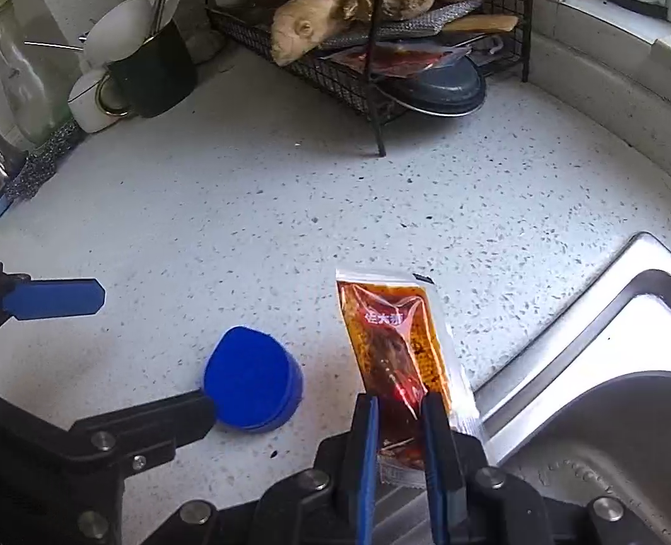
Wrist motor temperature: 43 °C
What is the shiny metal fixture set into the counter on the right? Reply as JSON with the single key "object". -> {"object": "sink"}
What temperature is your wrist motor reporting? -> My wrist motor is reporting 43 °C.
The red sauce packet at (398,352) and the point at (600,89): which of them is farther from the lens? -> The point at (600,89), it's more distant.
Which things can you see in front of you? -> I can see a sauce-like packet, a round blue object, a metal sink, a speckled countertop, a black wire rack with items on it, a dark mug holding utensils, and black and blue gripper parts.
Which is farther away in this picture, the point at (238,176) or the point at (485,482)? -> The point at (238,176), it's more distant.
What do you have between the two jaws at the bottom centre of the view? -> A clear packet with red and orange contents is between the jaws.
